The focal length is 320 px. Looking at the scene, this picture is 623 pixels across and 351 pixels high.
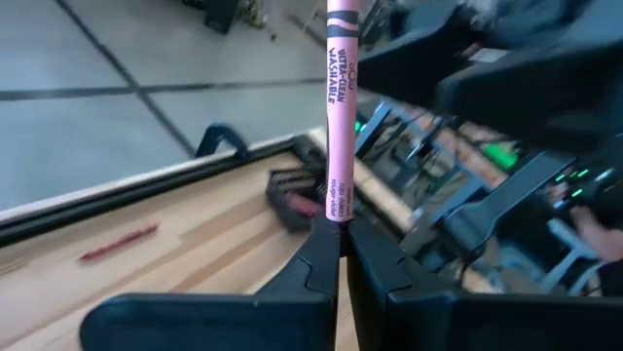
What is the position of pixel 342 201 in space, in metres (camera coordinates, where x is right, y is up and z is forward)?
(0.009, -0.007, 0.098)

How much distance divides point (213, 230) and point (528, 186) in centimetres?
48.1

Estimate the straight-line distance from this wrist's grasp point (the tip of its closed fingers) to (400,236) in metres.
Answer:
0.587

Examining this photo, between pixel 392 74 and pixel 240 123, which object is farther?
pixel 240 123

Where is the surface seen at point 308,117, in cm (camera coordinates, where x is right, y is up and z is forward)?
(-5.2, 58.6, 305.3)

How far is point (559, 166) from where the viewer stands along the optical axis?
1.505ft

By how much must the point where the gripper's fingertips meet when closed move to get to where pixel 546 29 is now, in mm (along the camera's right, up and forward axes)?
(98, 88, 35)

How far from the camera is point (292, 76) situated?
3.587 meters

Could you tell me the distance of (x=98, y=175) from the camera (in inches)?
56.56

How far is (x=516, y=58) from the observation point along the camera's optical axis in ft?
0.318

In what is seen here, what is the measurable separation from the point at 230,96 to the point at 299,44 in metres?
2.456

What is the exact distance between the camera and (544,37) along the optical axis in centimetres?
14.2

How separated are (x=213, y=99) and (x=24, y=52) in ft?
3.564

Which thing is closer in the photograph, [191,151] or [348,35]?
[348,35]

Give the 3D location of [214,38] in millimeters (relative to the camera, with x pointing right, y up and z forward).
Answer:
(-1014, 1432, 3219)

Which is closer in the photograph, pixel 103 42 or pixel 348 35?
pixel 348 35

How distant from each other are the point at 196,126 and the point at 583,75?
2.166 m

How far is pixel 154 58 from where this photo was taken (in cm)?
239.7

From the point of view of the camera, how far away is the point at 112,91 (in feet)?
6.228

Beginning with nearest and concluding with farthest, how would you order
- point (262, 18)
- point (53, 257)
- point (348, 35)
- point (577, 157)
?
point (348, 35), point (577, 157), point (53, 257), point (262, 18)

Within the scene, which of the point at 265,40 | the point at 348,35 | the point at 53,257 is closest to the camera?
the point at 348,35

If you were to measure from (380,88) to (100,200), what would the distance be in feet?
1.281

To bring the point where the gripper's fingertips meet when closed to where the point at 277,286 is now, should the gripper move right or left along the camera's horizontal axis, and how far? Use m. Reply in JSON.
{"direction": "left", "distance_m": 0.017}

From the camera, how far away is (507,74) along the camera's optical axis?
0.094 metres

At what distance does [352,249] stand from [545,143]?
0.267 feet

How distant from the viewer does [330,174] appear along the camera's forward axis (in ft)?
0.320

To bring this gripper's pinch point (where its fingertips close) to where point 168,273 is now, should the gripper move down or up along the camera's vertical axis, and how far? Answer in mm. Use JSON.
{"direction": "down", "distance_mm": 96}
